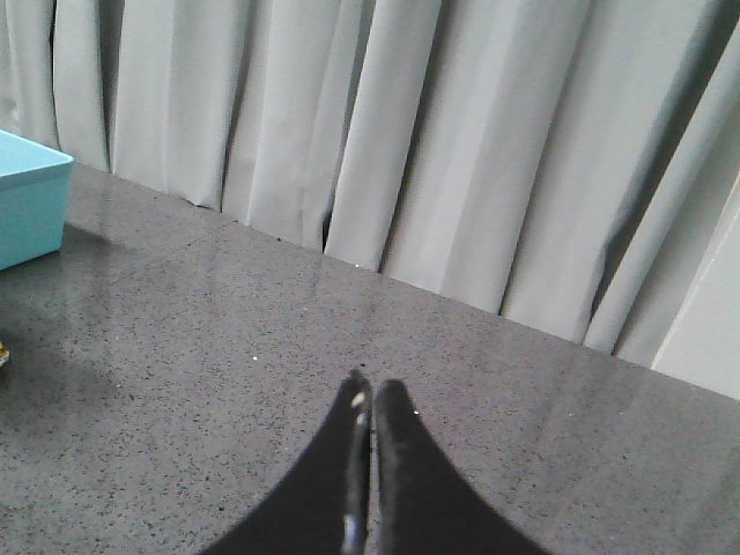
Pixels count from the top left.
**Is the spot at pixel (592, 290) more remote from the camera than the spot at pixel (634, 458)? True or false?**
True

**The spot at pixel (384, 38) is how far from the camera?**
Around 62.7 centimetres

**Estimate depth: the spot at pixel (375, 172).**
Around 69.7 centimetres

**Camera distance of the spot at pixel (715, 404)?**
Around 64.3 centimetres

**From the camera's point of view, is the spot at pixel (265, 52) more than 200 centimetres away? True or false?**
False

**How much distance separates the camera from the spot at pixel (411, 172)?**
Around 71.5 centimetres

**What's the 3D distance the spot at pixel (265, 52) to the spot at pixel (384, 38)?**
Around 17.7 centimetres

